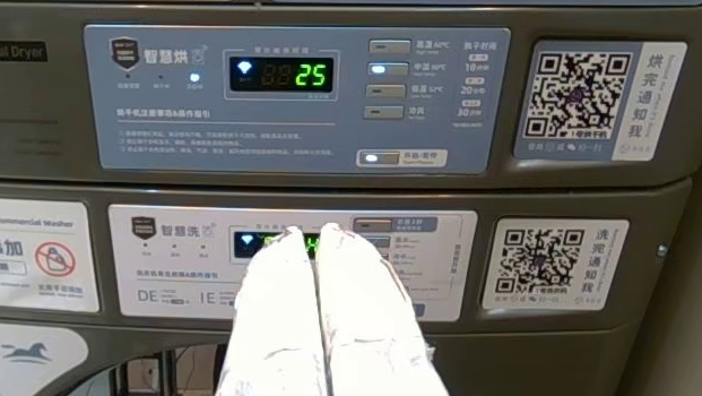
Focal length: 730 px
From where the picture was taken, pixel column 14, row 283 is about 23.1 in away.
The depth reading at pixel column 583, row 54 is 21.1 in.
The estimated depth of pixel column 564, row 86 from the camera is 21.5 in.
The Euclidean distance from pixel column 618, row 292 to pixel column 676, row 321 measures 3.7 in.
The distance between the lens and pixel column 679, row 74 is 21.7 in.
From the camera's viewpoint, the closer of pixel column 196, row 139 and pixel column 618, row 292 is pixel column 196, row 139.
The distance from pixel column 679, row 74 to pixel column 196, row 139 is 13.2 in.
